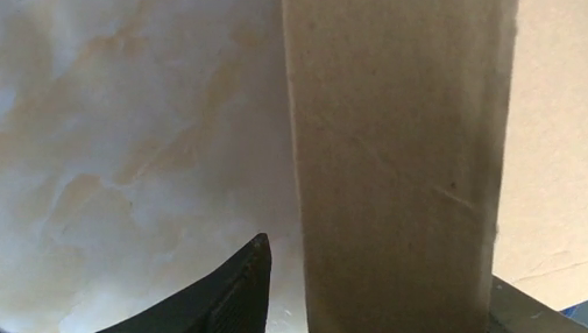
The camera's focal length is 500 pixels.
Estimate the real-world distance between point <214, 77> and point <398, 126>.
about 3.6 inches
Which of point <99, 191> and point <402, 51> is at the greater distance from the camera?
point <99, 191>
Compute the depth difference, point <100, 137> minus point <398, 126>.
about 2.7 inches
